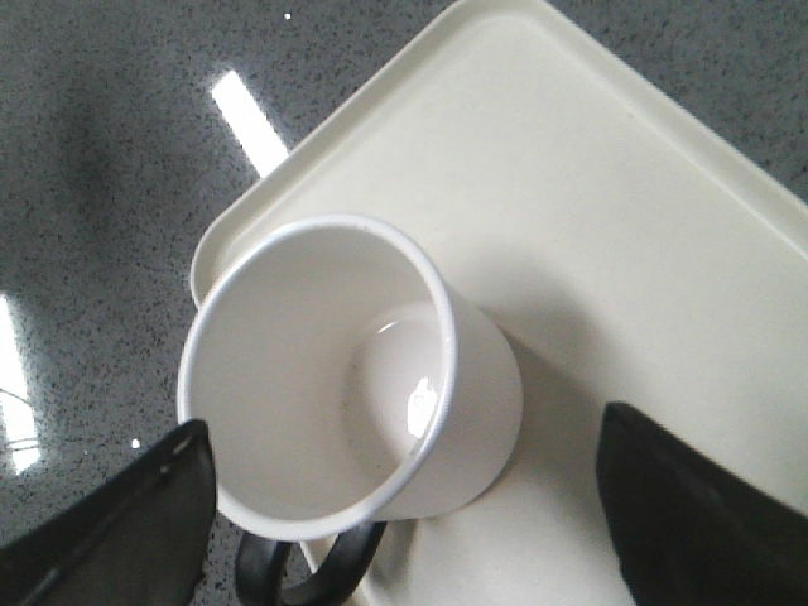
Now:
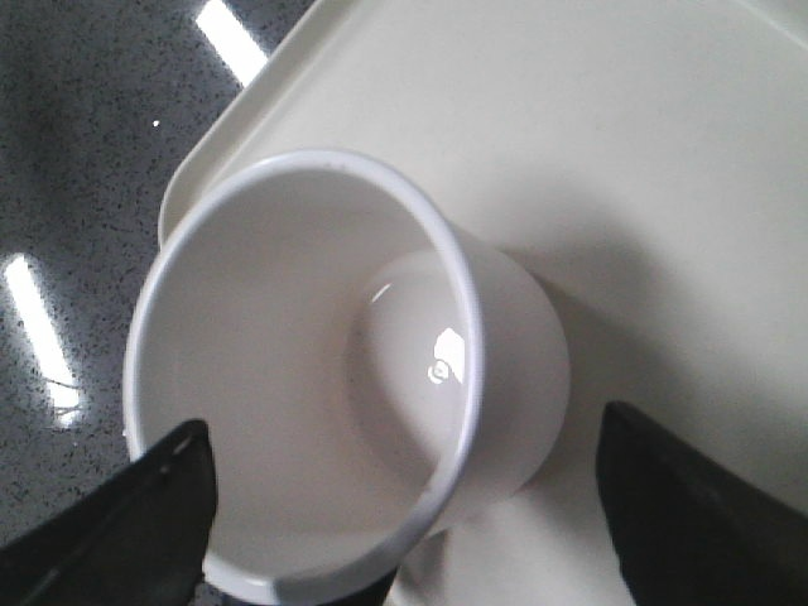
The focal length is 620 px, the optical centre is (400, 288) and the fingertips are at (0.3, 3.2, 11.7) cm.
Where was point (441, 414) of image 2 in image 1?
[414, 435]
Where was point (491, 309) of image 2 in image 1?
[465, 346]
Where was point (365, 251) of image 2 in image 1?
[369, 297]
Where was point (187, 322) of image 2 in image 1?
[229, 336]
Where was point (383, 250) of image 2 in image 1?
[382, 300]
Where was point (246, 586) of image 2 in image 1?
[253, 520]
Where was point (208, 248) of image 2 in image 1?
[254, 279]
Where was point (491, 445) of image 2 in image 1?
[454, 450]
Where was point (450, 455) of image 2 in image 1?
[418, 448]
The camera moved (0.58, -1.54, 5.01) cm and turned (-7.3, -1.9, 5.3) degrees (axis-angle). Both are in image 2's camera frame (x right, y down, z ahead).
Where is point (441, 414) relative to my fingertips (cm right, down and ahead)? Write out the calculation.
Same point in image 1: (414, 435)
Lens distortion: small
Without the rotation = (414, 435) rotated by (7.3, 1.9, -5.3) degrees = (444, 351)
Parallax in y = 351 − 414 = -63 px
Pixels from centre = 351 − 288 = 63 px
Depth = (focal length × move down − pixels from centre × move ahead) / parallax = (620 × (-1.54) − 63 × 5.01) / (-63) = (-954.8 − 315.63) / (-63) = -1270.43 / (-63) = 20.2 cm
Right of the camera = (x − centre x) × depth / focal length = (441 − 400) × 20.2 / 620 = 1.3 cm
Down from the camera = (y − centre y) × depth / focal length = (414 − 288) × 20.2 / 620 = 4.1 cm
From the fingertips = (right, down, depth) − fingertips = (1.3, 4.1, 20.2) − (0.3, 3.2, 11.7) = (1.0, 0.9, 8.5) cm
Would closing now pinch that exact spot? no
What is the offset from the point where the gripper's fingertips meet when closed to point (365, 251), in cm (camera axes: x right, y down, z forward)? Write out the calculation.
Same point in image 1: (369, 297)
Lens distortion: small
Without the rotation = (369, 297) rotated by (7.3, 1.9, -5.3) degrees = (387, 220)
Parallax in y = 220 − 251 = -31 px
Pixels from centre = 220 − 288 = -68 px
Depth = (focal length × move down − pixels from centre × move ahead) / parallax = (620 × (-1.54) − (-68) × 5.01) / (-31) = (-954.8 − (-340.68)) / (-31) = -614.12 / (-31) = 19.8 cm
Right of the camera = (x − centre x) × depth / focal length = (365 − 400) × 19.8 / 620 = -1.1 cm
Down from the camera = (y − centre y) × depth / focal length = (251 − 288) × 19.8 / 620 = -1.2 cm
From the fingertips = (right, down, depth) − fingertips = (-1.1, -1.2, 19.8) − (0.3, 3.2, 11.7) = (-1.4, -4.4, 8.1) cm
Would closing now pinch that exact spot? no
